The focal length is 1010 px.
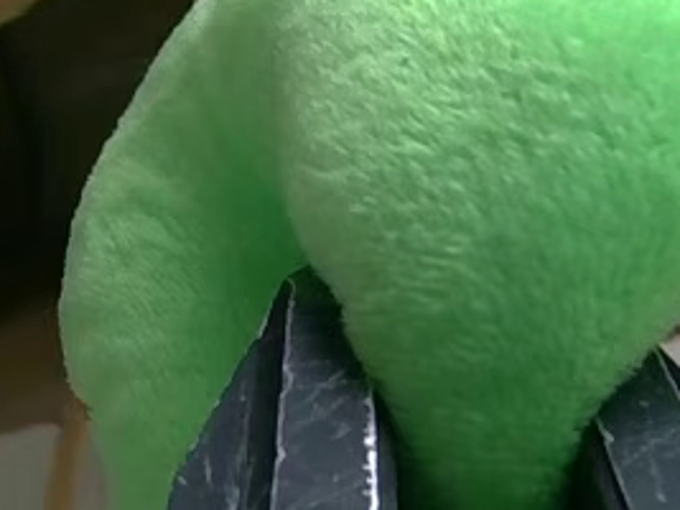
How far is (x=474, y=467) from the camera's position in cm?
6.7

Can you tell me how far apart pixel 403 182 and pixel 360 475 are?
0.062 feet

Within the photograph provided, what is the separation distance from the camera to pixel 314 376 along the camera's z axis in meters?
0.069

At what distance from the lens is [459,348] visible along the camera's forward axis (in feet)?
0.215

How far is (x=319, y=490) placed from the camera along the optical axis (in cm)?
6.1

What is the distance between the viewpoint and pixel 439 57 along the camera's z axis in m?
0.068

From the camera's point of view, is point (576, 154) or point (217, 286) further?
point (217, 286)

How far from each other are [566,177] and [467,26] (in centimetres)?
1.3

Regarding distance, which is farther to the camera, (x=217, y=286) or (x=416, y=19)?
(x=217, y=286)

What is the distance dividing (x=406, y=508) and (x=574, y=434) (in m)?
0.012

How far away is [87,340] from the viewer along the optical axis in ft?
0.381

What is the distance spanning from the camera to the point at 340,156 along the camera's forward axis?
0.069 metres

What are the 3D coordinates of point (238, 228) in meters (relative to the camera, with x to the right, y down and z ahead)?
(-0.011, -0.003, 0.106)

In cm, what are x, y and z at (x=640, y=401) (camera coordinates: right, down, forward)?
(2.0, 1.0, 6.8)

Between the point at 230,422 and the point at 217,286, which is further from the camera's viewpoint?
the point at 217,286

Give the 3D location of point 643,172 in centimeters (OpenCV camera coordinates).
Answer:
(1.9, -0.5, 6.4)

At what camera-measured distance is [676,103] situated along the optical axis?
2.52 inches

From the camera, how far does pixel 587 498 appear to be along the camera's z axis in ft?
0.216

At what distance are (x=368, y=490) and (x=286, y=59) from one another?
0.034m

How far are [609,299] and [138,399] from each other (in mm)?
61
